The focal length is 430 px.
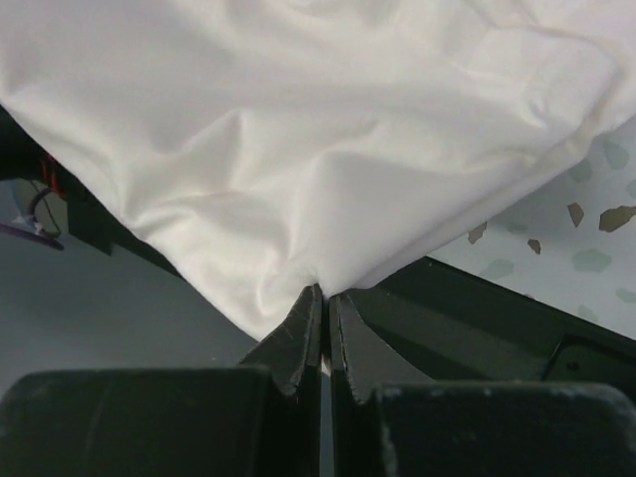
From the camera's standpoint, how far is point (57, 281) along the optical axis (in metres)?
0.513

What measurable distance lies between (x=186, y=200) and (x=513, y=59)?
0.499 feet

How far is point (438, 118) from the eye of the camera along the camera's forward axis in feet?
0.554

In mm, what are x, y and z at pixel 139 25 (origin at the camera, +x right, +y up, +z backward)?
(-77, 92, -187)

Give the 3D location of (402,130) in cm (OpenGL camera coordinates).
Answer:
(3.3, 4.2, -16.5)

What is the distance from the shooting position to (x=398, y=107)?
0.174 m

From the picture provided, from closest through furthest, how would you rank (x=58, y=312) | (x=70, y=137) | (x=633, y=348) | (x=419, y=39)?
(x=70, y=137), (x=419, y=39), (x=633, y=348), (x=58, y=312)

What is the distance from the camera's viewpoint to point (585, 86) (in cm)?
17.5

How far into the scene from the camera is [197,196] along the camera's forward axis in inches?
6.57

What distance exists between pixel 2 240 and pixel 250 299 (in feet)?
1.819

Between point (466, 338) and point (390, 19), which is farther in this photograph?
point (466, 338)

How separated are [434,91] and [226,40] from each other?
9.5 cm

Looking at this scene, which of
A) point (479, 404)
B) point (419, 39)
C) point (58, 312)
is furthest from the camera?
point (58, 312)

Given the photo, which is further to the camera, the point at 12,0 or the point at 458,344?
the point at 458,344

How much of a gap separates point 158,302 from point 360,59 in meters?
0.328

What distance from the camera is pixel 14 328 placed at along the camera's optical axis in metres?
0.599

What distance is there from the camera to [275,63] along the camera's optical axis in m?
0.194

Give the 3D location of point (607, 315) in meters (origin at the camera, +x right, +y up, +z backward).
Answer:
(0.167, -0.045, -0.239)

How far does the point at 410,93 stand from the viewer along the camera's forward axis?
0.605 ft

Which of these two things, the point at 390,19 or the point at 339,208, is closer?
the point at 339,208

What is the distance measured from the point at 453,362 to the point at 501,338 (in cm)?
3.8

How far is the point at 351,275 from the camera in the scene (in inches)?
5.37

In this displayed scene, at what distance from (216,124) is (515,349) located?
225mm
